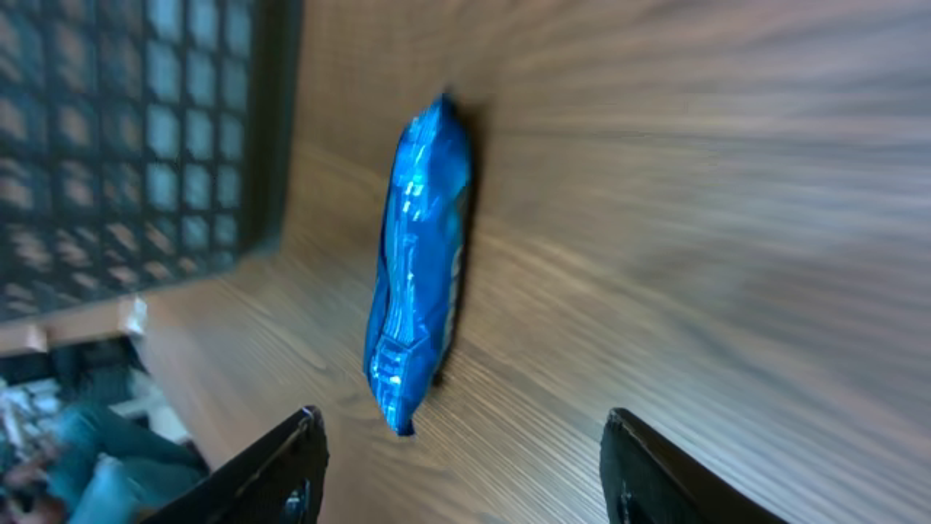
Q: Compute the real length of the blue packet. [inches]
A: 7.3
